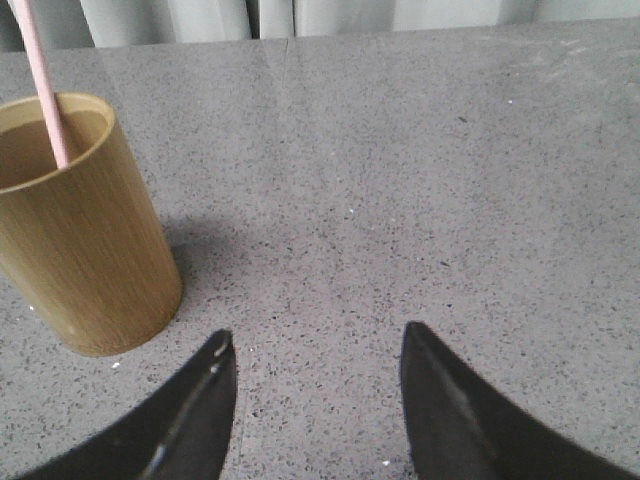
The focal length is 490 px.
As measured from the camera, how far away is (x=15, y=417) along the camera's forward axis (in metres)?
0.27

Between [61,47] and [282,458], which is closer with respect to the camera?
[282,458]

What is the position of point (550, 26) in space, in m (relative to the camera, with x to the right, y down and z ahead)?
(0.261, -0.226, 0.555)

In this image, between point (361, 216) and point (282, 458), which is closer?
point (282, 458)

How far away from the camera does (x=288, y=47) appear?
559 millimetres

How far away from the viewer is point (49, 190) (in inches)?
8.08

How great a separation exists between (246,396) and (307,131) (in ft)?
0.82

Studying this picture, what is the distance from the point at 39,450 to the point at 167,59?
427 mm

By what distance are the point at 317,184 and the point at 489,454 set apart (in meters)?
0.33

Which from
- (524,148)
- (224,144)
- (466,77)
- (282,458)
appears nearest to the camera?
(282,458)

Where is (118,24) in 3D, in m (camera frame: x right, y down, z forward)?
(-0.232, -0.238, 0.581)

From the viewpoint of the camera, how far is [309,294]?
31.3 cm

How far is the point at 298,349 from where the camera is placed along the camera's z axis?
0.938ft

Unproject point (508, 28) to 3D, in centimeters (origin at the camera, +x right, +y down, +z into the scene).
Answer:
(21.5, -22.4, 55.7)

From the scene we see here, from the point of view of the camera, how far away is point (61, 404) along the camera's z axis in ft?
0.89

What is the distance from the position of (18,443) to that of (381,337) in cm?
20.1

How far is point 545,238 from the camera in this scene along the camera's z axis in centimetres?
33.4

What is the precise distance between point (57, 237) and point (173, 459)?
18.2 centimetres

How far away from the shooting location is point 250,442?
250mm

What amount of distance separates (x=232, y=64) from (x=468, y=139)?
27.1 cm

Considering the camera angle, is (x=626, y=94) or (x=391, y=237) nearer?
(x=391, y=237)

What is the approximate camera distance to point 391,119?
0.45 metres

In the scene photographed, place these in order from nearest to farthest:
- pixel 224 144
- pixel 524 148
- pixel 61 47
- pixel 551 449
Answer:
pixel 551 449 → pixel 524 148 → pixel 224 144 → pixel 61 47
